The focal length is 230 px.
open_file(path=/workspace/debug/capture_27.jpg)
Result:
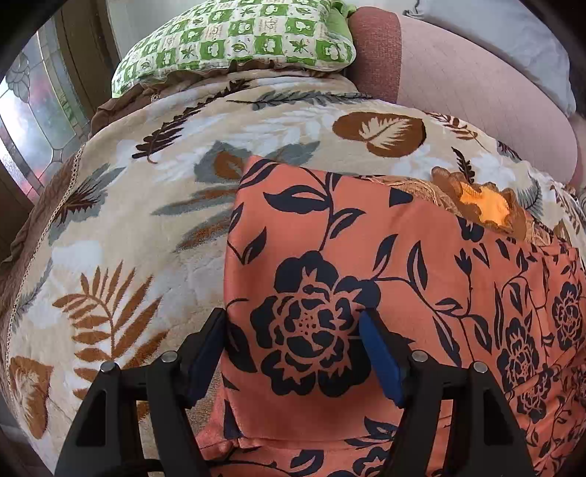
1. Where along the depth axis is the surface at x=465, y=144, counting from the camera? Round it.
around 26 cm
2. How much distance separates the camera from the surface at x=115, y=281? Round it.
around 14 cm
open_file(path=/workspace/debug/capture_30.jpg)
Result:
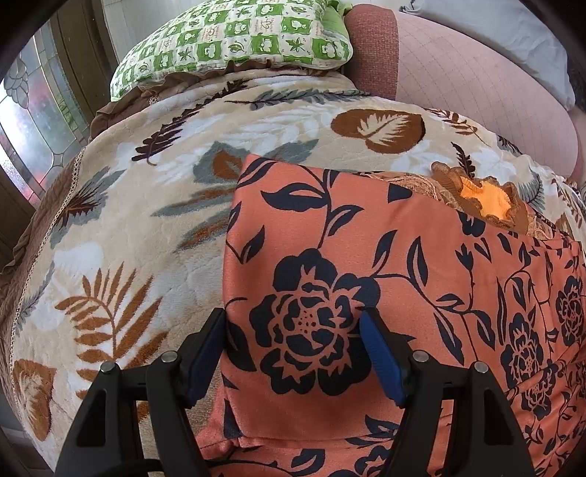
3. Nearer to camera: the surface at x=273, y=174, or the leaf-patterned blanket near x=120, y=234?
the surface at x=273, y=174
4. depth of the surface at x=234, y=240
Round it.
around 12 cm
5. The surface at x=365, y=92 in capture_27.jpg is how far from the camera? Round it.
around 36 cm
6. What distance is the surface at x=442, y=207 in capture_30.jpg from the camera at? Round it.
around 14 cm
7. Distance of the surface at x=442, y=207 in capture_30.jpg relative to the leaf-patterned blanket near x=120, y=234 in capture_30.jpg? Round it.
around 27 cm
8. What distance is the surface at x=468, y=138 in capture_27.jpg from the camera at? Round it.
around 27 cm
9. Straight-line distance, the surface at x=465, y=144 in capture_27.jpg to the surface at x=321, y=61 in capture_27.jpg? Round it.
around 26 cm
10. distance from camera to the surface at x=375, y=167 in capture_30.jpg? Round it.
around 21 cm
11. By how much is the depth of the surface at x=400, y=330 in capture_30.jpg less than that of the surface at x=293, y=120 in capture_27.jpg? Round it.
15 cm
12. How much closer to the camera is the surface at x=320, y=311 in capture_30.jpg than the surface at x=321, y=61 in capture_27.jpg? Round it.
16 cm
